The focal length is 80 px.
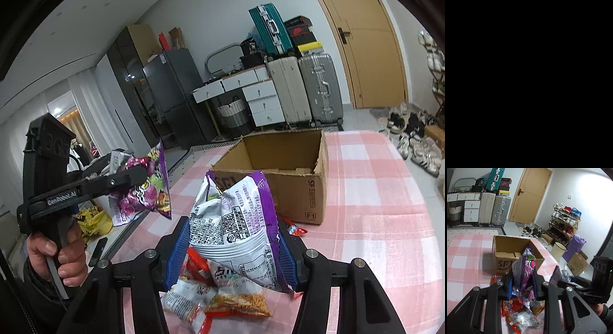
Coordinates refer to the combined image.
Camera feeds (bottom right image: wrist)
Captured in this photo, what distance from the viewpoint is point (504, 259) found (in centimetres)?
33.0

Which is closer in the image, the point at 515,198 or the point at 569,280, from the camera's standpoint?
the point at 569,280

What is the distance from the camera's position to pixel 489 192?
1259mm

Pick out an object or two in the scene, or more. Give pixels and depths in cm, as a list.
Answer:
- white bin [558,251]: 146.1 cm
- wooden door [529,194]: 223.9 cm
- shoe rack [564,221]: 168.0 cm
- open cardboard box [504,262]: 34.0 cm
- cardboard carton [577,265]: 139.2 cm
- purple snack bag [525,270]: 9.4 cm

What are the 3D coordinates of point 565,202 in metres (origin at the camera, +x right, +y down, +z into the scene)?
(1.142, -1.479, 1.936)

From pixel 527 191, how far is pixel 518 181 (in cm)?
50.5

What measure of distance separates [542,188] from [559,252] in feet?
8.343

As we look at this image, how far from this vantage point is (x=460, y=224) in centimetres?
132.0

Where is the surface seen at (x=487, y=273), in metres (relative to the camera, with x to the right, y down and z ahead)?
(-0.202, 0.111, 0.335)

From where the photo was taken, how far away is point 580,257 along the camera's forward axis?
1.442 m

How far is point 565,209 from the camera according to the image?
5.444 ft

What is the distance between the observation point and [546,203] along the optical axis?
259.2 cm

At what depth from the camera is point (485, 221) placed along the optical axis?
163.2cm

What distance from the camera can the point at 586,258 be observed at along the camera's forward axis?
155.5 cm

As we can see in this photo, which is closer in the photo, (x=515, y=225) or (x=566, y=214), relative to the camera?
(x=566, y=214)

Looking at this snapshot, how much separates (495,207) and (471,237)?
4.738 feet

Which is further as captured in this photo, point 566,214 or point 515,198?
point 515,198

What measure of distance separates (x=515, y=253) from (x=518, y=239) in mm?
104
